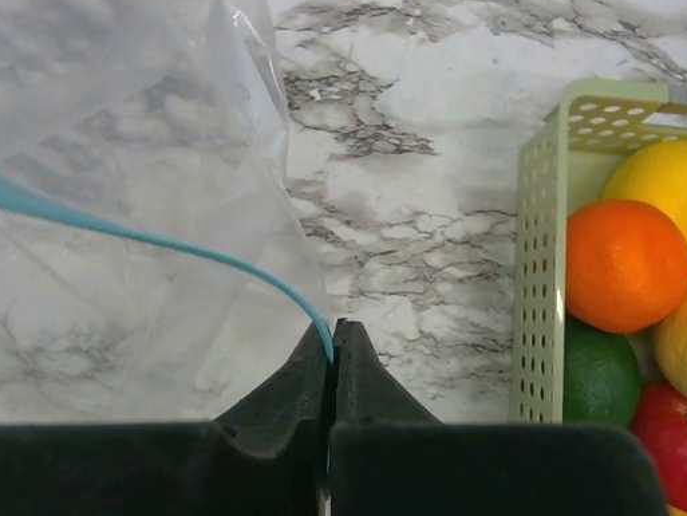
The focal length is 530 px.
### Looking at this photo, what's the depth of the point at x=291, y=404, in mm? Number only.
87

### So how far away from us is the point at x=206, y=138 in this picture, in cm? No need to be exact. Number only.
35

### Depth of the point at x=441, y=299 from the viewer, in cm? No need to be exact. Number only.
35

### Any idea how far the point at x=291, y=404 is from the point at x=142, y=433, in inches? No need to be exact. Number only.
2

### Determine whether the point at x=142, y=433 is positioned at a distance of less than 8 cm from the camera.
Yes

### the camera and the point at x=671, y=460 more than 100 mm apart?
Yes

